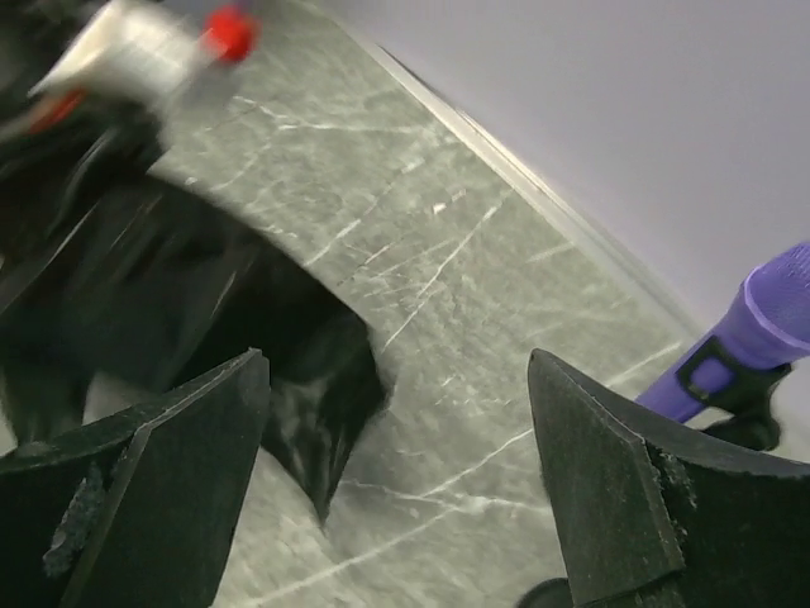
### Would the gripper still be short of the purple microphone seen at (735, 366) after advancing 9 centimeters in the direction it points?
no

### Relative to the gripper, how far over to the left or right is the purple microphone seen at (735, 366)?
Roughly 0.18 meters right.

